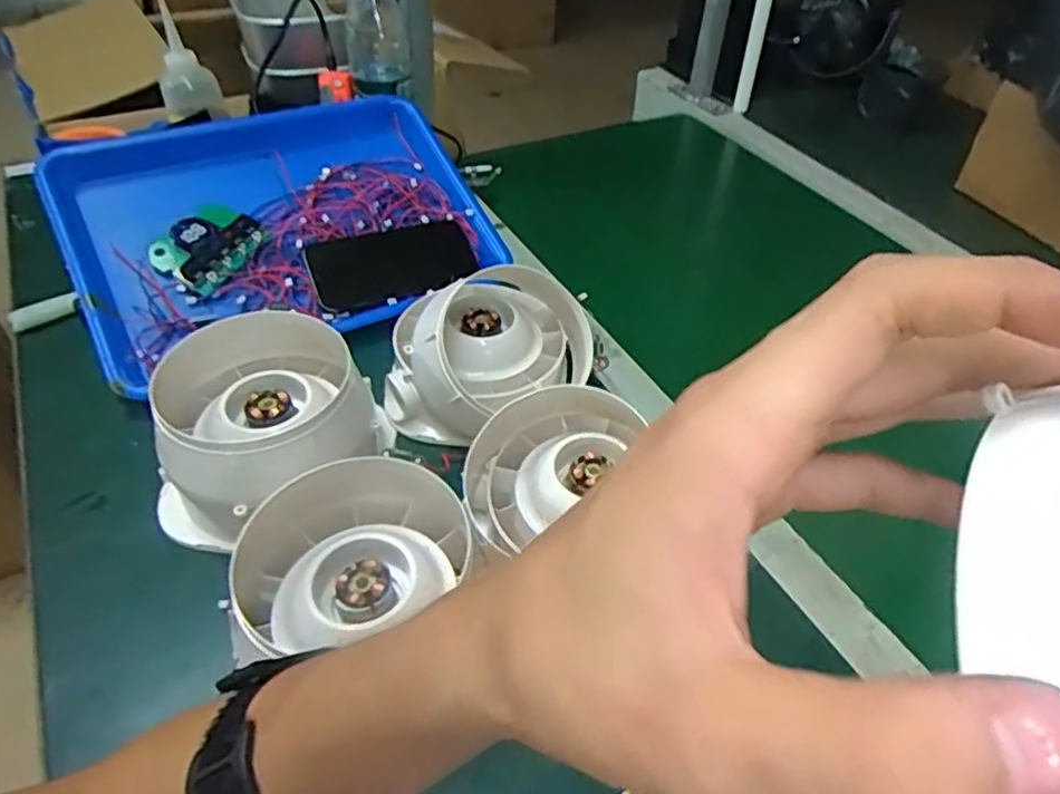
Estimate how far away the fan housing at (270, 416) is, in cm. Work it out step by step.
Opposite edges: (157, 515), (367, 379)
Physical span ≈ 16.3 cm
Apparent span = √((367 − 157)² + (515 − 379)²) = 250 px
Focal length ≈ 710 px
Distance from the camera = focal length × physical span ÷ apparent span = 710 × 16.3 ÷ 250 = 46.3 cm
